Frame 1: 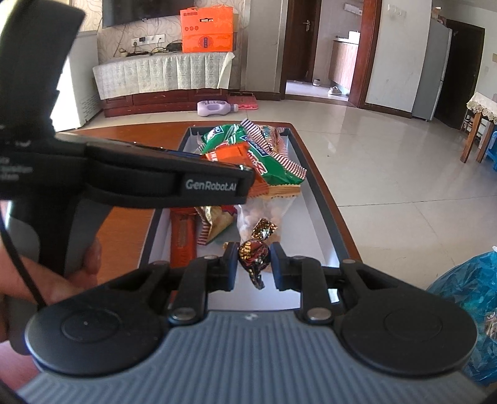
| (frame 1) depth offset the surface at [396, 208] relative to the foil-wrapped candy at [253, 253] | 2.9 feet |
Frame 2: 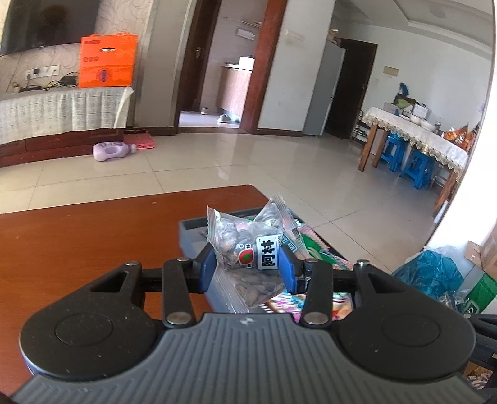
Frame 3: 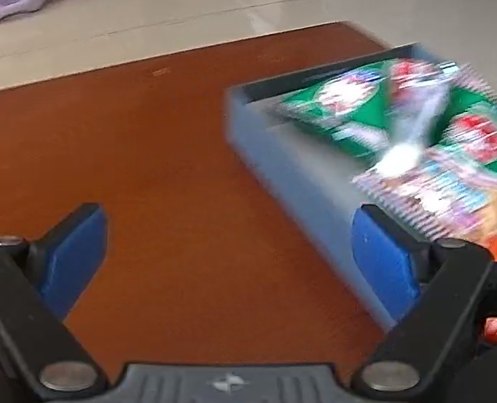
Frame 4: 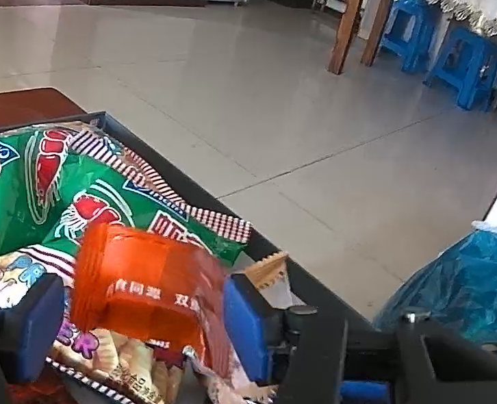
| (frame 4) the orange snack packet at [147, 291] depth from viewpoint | 0.4 feet |
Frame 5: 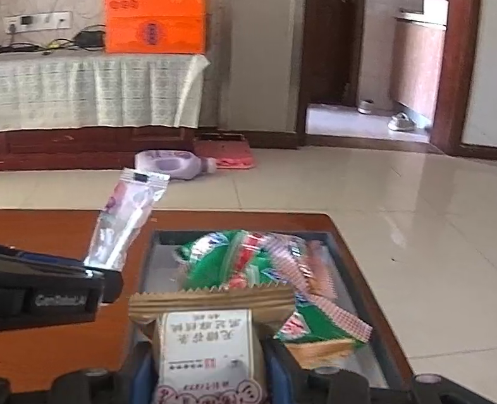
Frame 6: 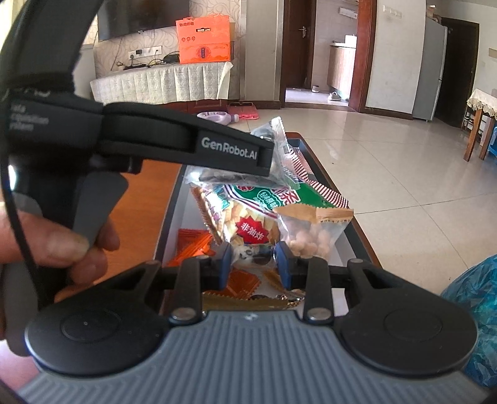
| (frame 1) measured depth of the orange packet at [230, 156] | 0.7 feet |
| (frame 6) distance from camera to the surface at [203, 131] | 0.4 feet |
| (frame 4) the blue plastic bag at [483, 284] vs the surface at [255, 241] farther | the blue plastic bag at [483, 284] |
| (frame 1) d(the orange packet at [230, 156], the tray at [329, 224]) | 0.4 feet |
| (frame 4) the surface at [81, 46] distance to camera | 6.3 feet |
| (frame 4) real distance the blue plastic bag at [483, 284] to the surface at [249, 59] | 6.0 feet |
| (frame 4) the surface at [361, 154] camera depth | 6.0 feet |
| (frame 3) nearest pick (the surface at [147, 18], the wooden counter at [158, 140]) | the wooden counter at [158, 140] |
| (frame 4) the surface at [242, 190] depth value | 4.5 feet |
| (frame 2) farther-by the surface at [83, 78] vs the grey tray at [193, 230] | 2.8 feet |
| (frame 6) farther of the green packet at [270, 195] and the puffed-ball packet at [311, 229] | the green packet |
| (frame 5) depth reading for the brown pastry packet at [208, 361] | 0.4 feet |
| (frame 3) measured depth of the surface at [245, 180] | 1.2 feet |
